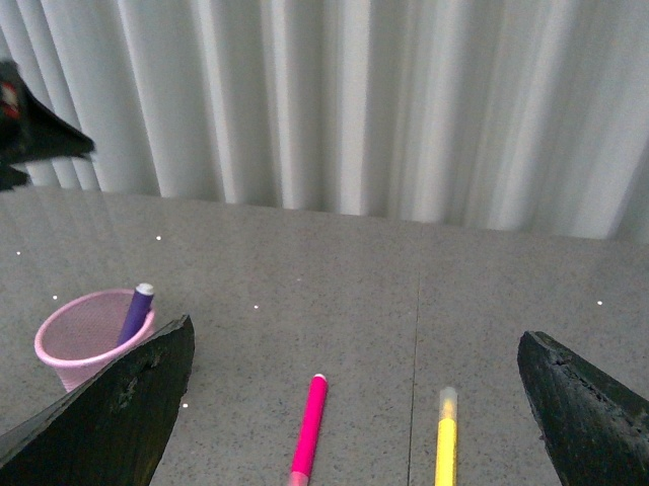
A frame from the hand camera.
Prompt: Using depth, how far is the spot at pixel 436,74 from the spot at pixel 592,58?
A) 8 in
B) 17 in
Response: A

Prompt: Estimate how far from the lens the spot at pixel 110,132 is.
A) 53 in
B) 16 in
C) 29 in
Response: C

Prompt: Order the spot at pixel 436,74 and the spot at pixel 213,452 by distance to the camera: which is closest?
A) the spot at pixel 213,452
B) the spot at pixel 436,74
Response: A

